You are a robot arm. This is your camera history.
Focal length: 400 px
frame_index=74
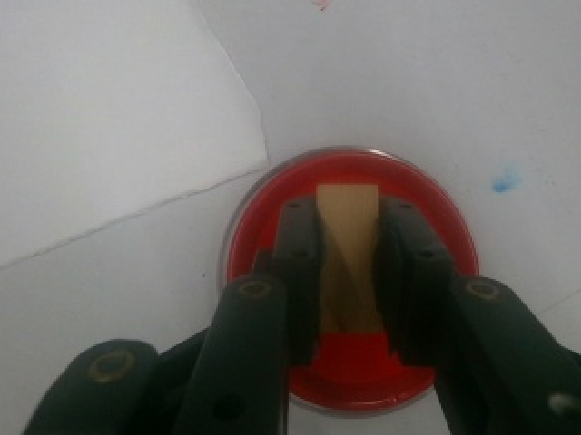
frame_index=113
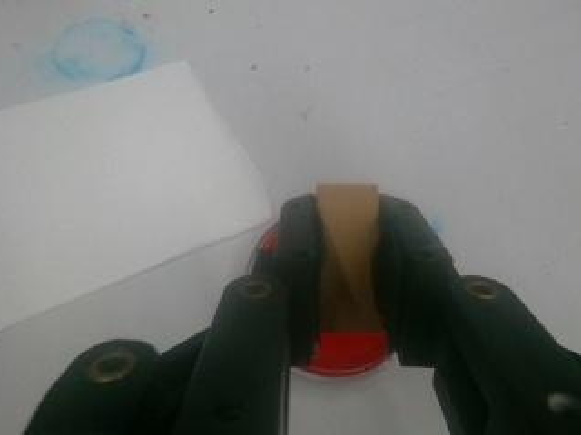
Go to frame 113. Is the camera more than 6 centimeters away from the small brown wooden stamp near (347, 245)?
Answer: yes
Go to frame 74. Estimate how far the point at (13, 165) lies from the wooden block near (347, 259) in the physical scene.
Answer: A string stretched from the wooden block near (347, 259) to the point at (13, 165) would measure 11.0 centimeters.
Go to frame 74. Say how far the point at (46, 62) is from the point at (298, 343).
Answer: Straight-line distance, the point at (46, 62) to the point at (298, 343): 12.8 centimeters.
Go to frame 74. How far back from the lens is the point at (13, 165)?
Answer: The z-distance from the camera to the point at (13, 165) is 12.9 centimeters.
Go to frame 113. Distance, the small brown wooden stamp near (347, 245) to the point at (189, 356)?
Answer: The small brown wooden stamp near (347, 245) and the point at (189, 356) sit about 4.5 centimeters from each other.
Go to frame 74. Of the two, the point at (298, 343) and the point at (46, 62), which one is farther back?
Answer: Comparing the point at (46, 62) and the point at (298, 343), the more distant object is the point at (46, 62).
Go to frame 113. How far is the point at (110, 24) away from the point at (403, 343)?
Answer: Measured in 3D, the distance from the point at (110, 24) to the point at (403, 343) is 24.5 centimeters.
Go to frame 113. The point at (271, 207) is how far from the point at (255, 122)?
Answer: Taking depth into account, the point at (255, 122) and the point at (271, 207) are 5.2 centimeters apart.
